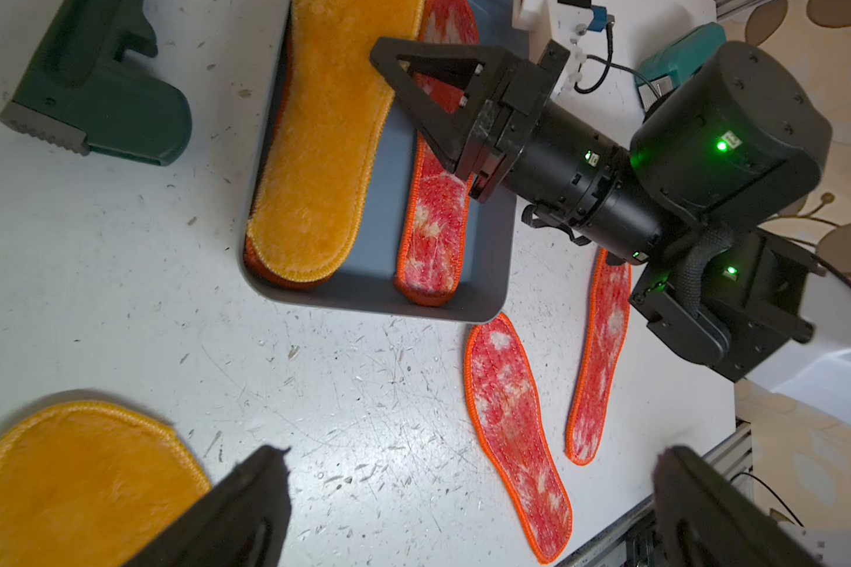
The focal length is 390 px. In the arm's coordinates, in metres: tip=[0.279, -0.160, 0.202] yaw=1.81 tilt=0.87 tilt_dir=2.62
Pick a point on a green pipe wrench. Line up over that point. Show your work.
Green pipe wrench: pixel (98, 76)
Going straight down, the gripper lands at: (280, 360)
Gap right in the picture ≈ -0.090 m
Gap up in the picture ≈ 0.133 m
Picture right, in the arm's axes = (cos(yaw), sin(yaw)) = (cos(1.81), sin(1.81)) = (-0.237, 0.972)
Picture up, in the arm's axes = (-sin(yaw), cos(yaw)) = (-0.972, -0.237)
Move = gap right × picture right + gap up × picture up = -0.090 × (-0.237, 0.972) + 0.133 × (-0.972, -0.237) = (-0.108, -0.119) m
Target = tip + move = (0.279, -0.160) + (-0.108, -0.119) = (0.171, -0.279) m
Distance to move = √((-0.108)² + (-0.119)²) = 0.161 m
Lined up before moving (within 0.02 m)? 0.161 ≥ 0.02, so no
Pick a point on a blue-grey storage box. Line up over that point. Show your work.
Blue-grey storage box: pixel (379, 303)
Going straight down, the gripper lands at: (280, 360)
Gap right in the picture ≈ 0.060 m
Gap up in the picture ≈ 0.033 m
Picture right, in the arm's axes = (cos(yaw), sin(yaw)) = (cos(1.81), sin(1.81)) = (-0.237, 0.972)
Picture up, in the arm's axes = (-sin(yaw), cos(yaw)) = (-0.972, -0.237)
Move = gap right × picture right + gap up × picture up = 0.060 × (-0.237, 0.972) + 0.033 × (-0.972, -0.237) = (-0.046, 0.050) m
Target = tip + move = (0.279, -0.160) + (-0.046, 0.050) = (0.233, -0.110) m
Distance to move = √((-0.046)² + 0.050²) = 0.068 m
Lined up before moving (within 0.02 m)? 0.068 ≥ 0.02, so no
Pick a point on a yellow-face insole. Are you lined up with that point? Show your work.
Yellow-face insole: pixel (335, 107)
Going straight down, the gripper lands at: (280, 360)
Gap right in the picture ≈ 0.014 m
Gap up in the picture ≈ 0.144 m
Picture right, in the arm's axes = (cos(yaw), sin(yaw)) = (cos(1.81), sin(1.81)) = (-0.237, 0.972)
Picture up, in the arm's axes = (-sin(yaw), cos(yaw)) = (-0.972, -0.237)
Move = gap right × picture right + gap up × picture up = 0.014 × (-0.237, 0.972) + 0.144 × (-0.972, -0.237) = (-0.143, -0.021) m
Target = tip + move = (0.279, -0.160) + (-0.143, -0.021) = (0.136, -0.181) m
Distance to move = √((-0.143)² + (-0.021)²) = 0.145 m
Lined up (within 0.02 m)? 0.145 ≥ 0.02, so no
